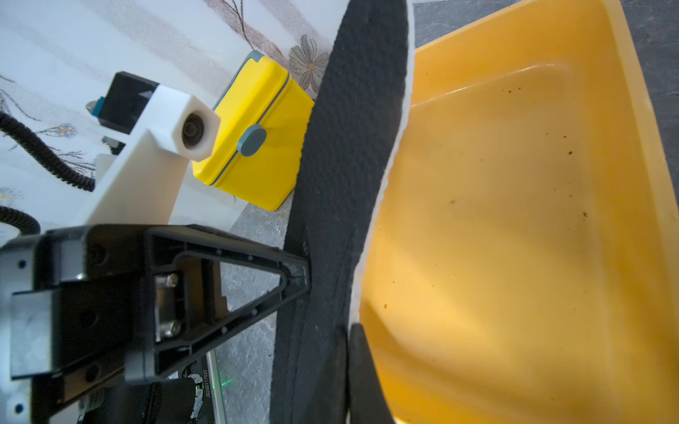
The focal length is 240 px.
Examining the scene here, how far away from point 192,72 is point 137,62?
0.268ft

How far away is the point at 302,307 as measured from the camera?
12.4 centimetres

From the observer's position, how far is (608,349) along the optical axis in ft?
0.539

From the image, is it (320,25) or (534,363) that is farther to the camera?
(320,25)

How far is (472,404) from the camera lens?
0.191 metres

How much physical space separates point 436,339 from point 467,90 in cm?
27.6

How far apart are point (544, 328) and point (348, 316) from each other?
0.194 m

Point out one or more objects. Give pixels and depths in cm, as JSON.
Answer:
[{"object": "box", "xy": [515, 219], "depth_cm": 22.5}]

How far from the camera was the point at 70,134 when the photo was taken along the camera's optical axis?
0.420 meters

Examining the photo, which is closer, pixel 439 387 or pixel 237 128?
pixel 439 387

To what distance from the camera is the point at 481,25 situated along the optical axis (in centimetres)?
25.1

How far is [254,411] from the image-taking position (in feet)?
1.085

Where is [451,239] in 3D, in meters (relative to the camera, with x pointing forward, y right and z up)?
(0.253, 0.114, -0.033)

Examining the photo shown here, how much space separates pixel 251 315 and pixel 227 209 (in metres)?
0.542

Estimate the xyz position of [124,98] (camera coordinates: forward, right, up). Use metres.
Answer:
(0.126, -0.116, 0.053)

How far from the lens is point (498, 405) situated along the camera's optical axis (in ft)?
0.606

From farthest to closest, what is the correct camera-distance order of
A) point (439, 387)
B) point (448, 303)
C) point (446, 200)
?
point (446, 200)
point (448, 303)
point (439, 387)

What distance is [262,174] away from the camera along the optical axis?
41.4cm
